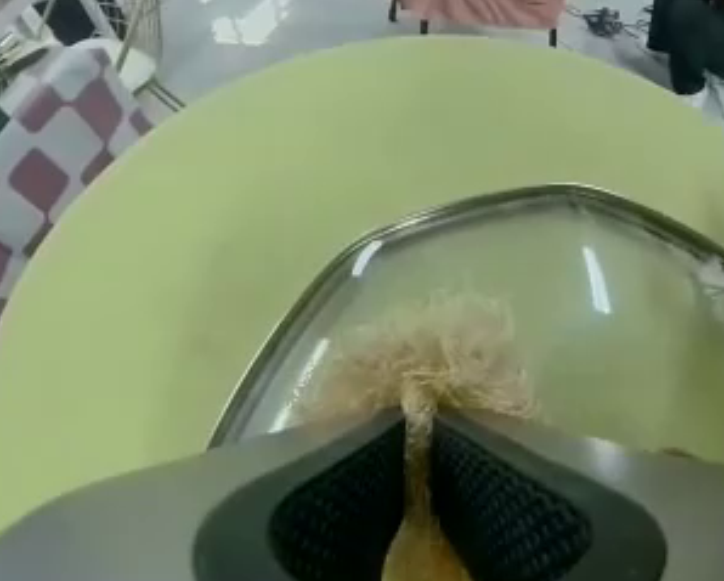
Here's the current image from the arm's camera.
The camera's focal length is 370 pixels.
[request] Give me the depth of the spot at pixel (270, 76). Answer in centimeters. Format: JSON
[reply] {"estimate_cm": 23.0}
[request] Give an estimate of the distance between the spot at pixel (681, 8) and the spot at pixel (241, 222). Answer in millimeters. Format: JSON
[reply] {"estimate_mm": 1635}
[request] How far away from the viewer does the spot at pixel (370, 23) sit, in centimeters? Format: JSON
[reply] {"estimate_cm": 141.7}
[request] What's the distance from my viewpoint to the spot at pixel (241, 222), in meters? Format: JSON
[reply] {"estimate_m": 0.191}
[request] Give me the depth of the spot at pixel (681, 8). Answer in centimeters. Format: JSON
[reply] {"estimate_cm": 77.6}
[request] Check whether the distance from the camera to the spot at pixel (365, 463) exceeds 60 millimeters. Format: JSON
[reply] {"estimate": true}
